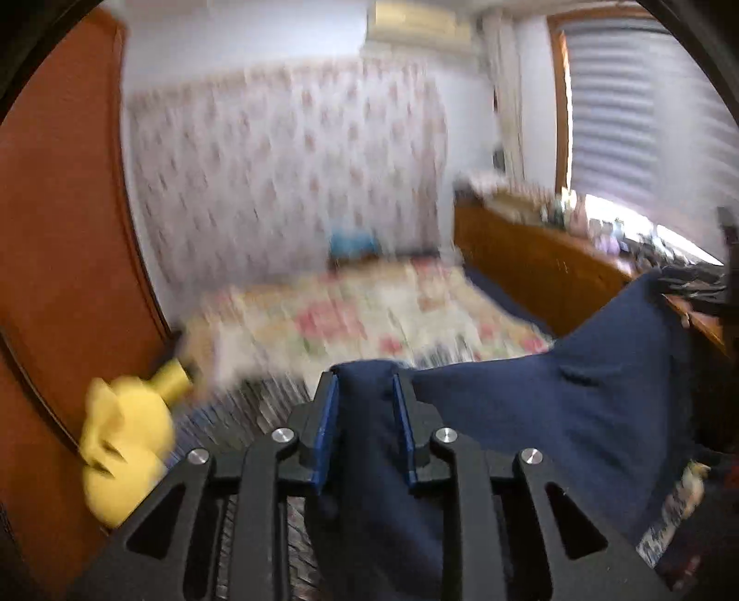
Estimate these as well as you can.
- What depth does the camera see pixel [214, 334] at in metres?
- about 1.00 m
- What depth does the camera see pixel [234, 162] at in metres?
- about 1.54 m
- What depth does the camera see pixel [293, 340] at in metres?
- about 1.02 m
